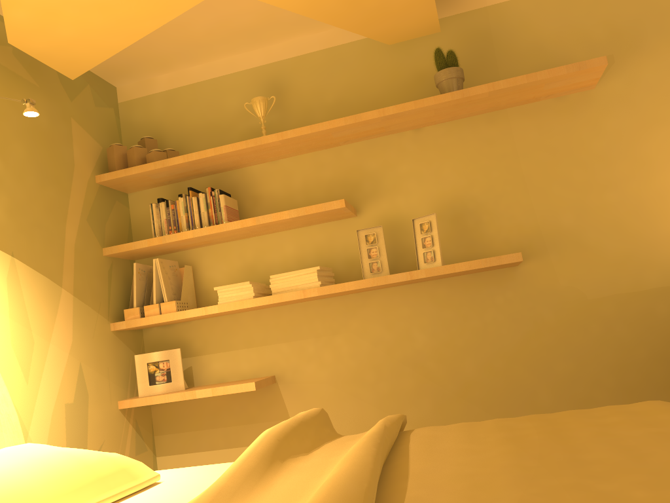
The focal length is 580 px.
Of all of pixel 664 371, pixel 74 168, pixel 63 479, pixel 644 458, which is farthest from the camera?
pixel 74 168

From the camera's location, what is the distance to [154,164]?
3056 millimetres

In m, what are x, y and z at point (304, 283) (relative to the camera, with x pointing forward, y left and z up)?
(2.84, 0.15, -0.16)

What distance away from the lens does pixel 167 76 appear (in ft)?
11.3

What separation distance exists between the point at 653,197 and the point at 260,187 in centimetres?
199

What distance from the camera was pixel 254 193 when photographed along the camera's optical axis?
10.6ft

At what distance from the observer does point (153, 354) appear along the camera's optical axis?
3025 mm

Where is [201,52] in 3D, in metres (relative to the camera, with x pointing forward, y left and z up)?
(3.25, 0.75, 1.12)

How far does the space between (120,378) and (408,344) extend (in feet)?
4.95

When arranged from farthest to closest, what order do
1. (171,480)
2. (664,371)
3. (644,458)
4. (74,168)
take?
1. (74,168)
2. (664,371)
3. (171,480)
4. (644,458)

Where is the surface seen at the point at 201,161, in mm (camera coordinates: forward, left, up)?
(3043, 702, 472)

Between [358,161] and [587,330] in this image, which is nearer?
[587,330]

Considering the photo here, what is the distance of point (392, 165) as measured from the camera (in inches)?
121

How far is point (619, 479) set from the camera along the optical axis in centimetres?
102

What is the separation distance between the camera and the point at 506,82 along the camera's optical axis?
2678 millimetres

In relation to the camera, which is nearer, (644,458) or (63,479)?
(644,458)

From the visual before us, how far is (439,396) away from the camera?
9.52ft

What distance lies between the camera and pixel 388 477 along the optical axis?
1.28 meters

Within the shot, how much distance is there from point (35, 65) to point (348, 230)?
5.71 ft

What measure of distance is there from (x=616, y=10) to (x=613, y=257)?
123 centimetres

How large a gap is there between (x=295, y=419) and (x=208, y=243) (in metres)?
1.66

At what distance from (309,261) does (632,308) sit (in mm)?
1601
